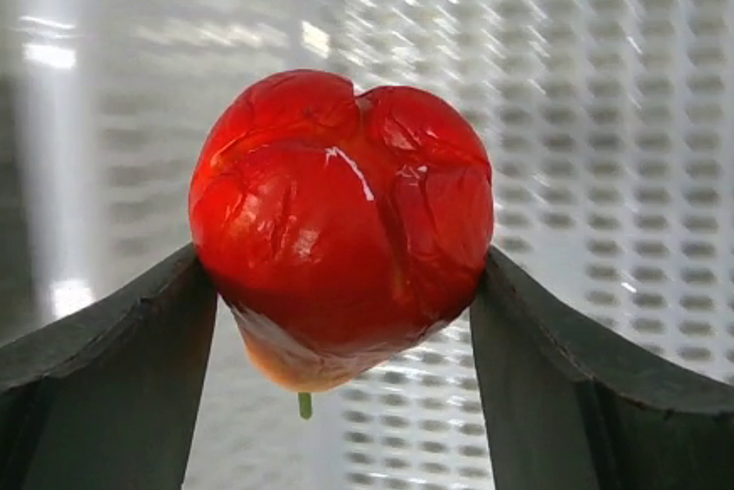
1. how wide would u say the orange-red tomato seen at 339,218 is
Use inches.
2.2 inches
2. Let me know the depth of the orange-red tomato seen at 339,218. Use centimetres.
11.2 centimetres
